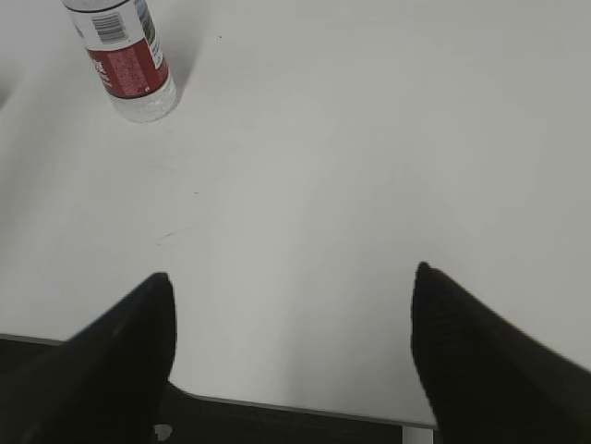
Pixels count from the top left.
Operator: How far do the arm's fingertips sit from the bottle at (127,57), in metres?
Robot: ~0.338 metres
